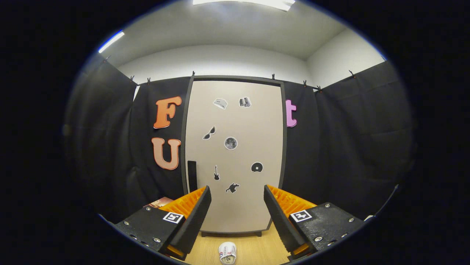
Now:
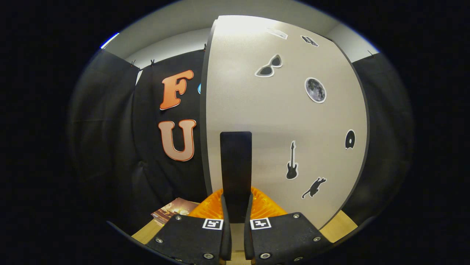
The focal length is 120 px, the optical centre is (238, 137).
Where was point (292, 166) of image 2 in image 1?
[216, 174]
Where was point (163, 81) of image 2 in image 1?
[156, 102]
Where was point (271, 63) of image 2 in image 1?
[210, 131]
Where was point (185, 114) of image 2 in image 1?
[173, 134]
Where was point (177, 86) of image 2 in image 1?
[168, 110]
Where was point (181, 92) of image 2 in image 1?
[171, 116]
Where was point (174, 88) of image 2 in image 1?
[165, 111]
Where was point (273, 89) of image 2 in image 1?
[208, 145]
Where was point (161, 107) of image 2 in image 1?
[155, 126]
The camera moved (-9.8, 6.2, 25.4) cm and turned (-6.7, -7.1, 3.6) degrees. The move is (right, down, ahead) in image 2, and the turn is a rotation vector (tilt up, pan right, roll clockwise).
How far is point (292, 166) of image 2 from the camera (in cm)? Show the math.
Same point in image 1: (216, 174)
Lens distortion: too large to triangulate
Depth by eye ≈ 15.9 cm
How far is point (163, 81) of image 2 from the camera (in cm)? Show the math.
Same point in image 1: (156, 102)
Lens distortion: too large to triangulate
Depth by eye ≈ 71.9 cm
